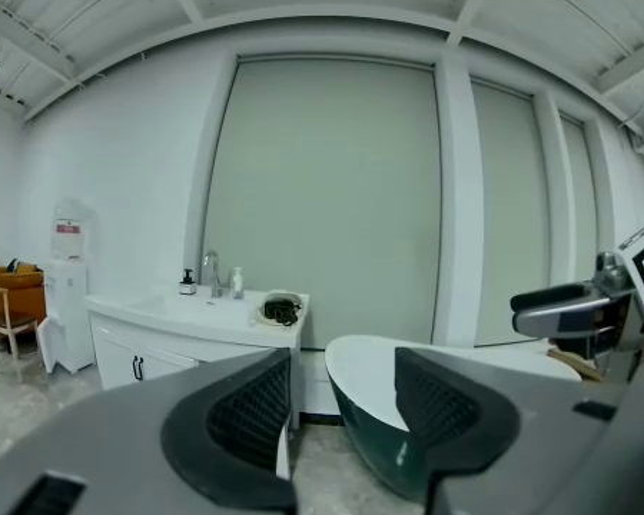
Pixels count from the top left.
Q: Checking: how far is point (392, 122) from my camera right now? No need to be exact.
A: around 129 centimeters
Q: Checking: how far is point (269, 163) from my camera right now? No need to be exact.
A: around 136 centimeters
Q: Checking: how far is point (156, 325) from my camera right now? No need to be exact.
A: around 73 centimeters
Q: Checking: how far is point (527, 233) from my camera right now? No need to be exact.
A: around 121 centimeters
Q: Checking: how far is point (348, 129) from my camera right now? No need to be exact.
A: around 131 centimeters
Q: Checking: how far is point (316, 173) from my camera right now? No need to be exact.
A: around 133 centimeters
